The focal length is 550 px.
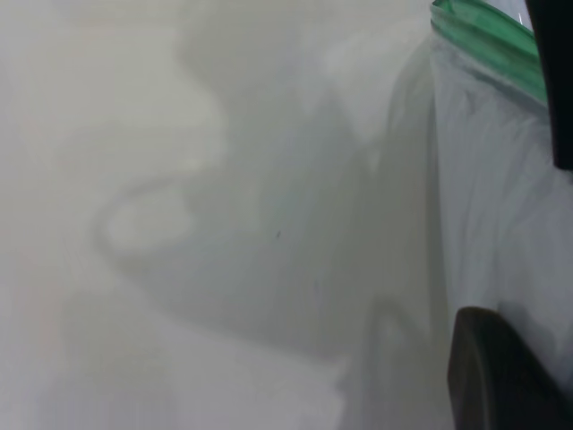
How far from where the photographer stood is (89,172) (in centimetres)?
28.7

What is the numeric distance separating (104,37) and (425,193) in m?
0.208

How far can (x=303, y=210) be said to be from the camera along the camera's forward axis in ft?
0.922

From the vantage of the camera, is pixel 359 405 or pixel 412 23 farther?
pixel 412 23

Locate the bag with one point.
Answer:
(500,198)

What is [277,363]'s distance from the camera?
0.247 m

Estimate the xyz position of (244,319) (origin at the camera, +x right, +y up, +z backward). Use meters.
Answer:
(-0.022, -0.046, -0.255)

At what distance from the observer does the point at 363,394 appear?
24.1 centimetres

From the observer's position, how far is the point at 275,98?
1.023 ft

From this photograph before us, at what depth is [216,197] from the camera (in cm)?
28.3

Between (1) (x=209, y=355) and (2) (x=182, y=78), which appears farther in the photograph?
(2) (x=182, y=78)

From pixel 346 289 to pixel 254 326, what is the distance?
47mm

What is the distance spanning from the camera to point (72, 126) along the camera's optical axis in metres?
0.299

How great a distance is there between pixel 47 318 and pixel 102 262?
3.4cm

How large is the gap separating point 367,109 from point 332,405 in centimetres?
16.2

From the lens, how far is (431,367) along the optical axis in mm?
247

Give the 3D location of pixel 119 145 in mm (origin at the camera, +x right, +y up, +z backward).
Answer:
(-93, 41, -295)
